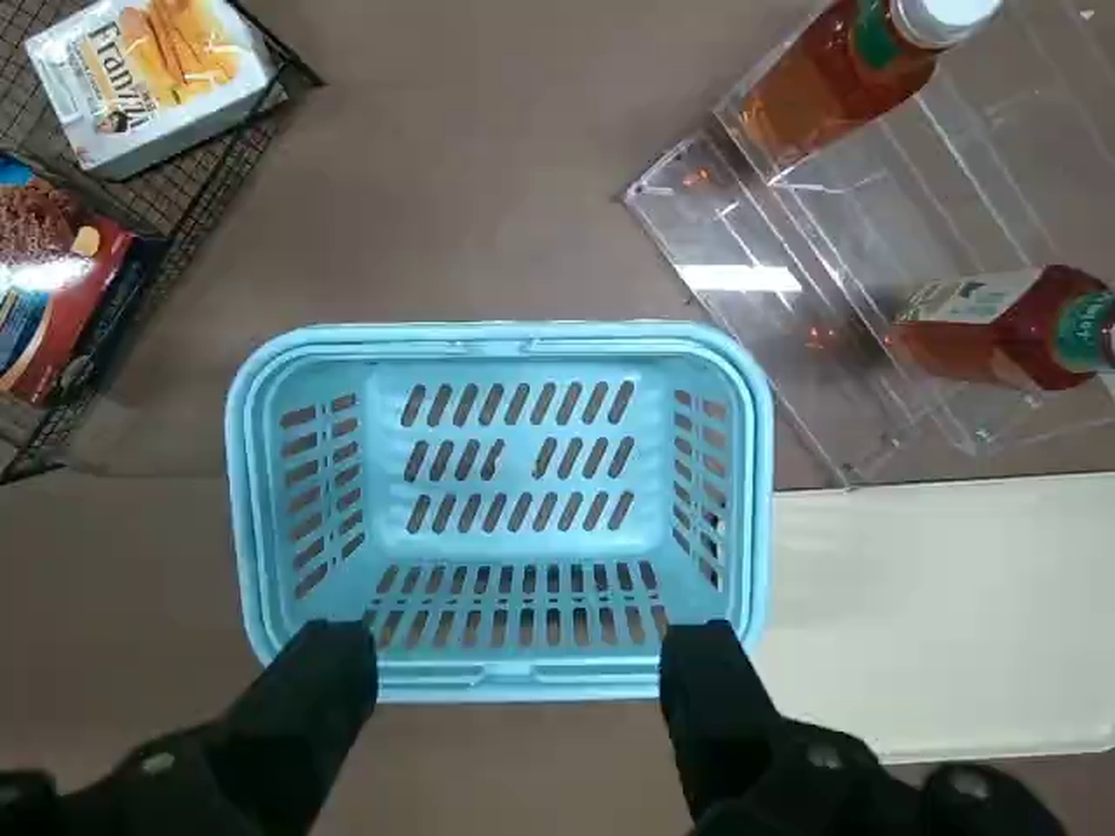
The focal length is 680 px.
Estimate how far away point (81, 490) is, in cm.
57.9
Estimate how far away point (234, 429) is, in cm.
38.9
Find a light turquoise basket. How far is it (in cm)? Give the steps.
Location: (506, 680)
Endpoints: (231, 514), (771, 510)
Size in pixels = sqrt((771 - 231)^2 + (514 - 510)^2) = 540 px
Real size ≈ 32.1 cm
Distance = focal length * real size / size in pixels = 680 * 32.1 / 540 = 40.4 cm
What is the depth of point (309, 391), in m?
0.450
